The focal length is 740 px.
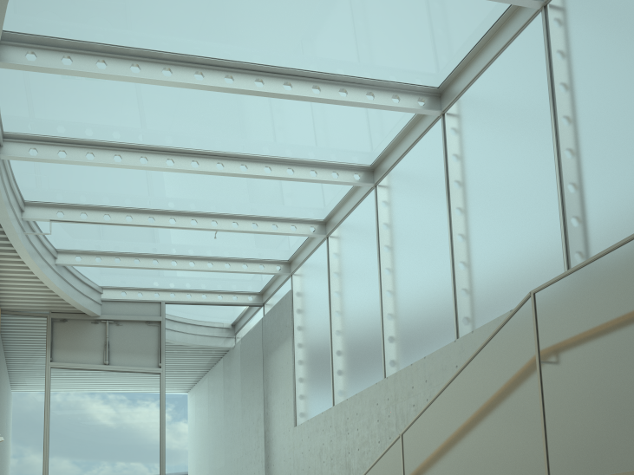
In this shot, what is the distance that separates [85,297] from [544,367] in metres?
10.4

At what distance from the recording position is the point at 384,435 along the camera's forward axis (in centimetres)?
871

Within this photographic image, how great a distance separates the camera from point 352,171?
10.0 meters

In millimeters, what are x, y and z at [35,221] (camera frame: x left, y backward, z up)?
(3935, -10612, 208)

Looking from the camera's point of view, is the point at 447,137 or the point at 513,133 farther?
the point at 447,137

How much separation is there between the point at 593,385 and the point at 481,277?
3.98 m

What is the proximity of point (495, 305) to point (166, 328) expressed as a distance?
7993mm

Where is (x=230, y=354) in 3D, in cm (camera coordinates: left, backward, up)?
(163, -1381, -217)

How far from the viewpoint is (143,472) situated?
1234cm

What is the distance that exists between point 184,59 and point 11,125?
85.8 inches

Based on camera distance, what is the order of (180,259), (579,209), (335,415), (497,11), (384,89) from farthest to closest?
1. (180,259)
2. (335,415)
3. (384,89)
4. (497,11)
5. (579,209)

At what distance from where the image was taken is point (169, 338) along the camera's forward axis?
44.4 feet

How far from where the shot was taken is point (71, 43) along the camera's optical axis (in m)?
7.26

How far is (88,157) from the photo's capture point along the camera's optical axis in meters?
9.15

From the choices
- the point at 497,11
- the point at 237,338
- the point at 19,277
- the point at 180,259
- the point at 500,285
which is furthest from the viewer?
the point at 237,338

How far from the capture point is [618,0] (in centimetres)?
623

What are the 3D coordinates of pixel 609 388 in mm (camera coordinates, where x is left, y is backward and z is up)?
(-1307, -3275, -664)

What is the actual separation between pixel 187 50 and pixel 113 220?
3.60 metres

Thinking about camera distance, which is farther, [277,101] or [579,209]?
[277,101]

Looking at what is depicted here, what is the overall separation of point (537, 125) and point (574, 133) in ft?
1.79

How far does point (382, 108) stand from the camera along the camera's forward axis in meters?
8.38

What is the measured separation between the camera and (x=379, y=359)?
923 centimetres

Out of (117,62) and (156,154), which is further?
(156,154)
